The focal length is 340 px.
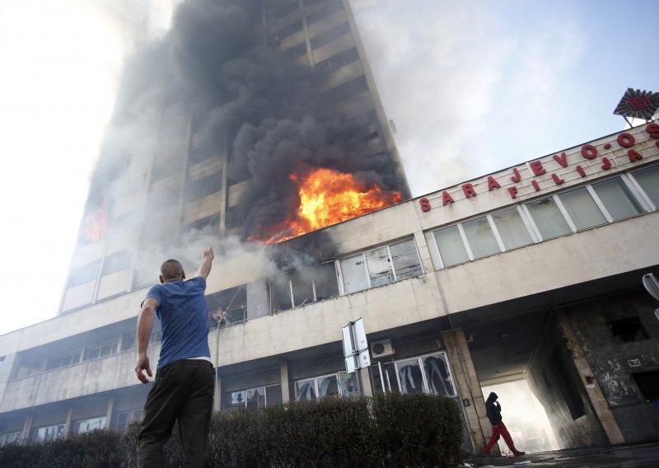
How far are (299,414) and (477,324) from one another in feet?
32.3

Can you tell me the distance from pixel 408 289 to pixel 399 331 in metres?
1.65

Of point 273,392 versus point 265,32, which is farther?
point 265,32

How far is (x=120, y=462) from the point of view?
703 centimetres

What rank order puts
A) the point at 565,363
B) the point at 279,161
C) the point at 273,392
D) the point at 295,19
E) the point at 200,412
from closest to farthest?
the point at 200,412 → the point at 565,363 → the point at 273,392 → the point at 279,161 → the point at 295,19

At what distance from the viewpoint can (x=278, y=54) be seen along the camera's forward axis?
3238 cm

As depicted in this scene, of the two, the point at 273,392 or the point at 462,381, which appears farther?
the point at 273,392

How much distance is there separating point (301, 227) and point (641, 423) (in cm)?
1618

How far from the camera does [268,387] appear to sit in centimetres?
1512

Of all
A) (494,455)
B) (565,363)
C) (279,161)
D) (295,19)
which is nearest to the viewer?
(494,455)

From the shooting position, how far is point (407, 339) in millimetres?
13469

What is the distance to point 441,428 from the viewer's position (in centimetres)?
540

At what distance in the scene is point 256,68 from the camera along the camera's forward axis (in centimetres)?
2962

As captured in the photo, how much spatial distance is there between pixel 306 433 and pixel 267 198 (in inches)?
761

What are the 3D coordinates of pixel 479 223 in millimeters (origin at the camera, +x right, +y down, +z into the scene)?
(5805, -398, 13289)

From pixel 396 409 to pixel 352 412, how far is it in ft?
2.20

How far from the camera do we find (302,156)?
24359 millimetres

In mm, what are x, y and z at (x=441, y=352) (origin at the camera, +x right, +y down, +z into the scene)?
(4173, 4420, 12867)

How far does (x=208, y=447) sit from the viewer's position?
5699 millimetres

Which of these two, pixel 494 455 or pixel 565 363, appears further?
pixel 565 363

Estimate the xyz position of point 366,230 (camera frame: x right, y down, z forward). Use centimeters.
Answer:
(160, -16, 1470)

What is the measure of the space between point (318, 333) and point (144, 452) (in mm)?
11147

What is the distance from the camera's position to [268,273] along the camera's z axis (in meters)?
15.8
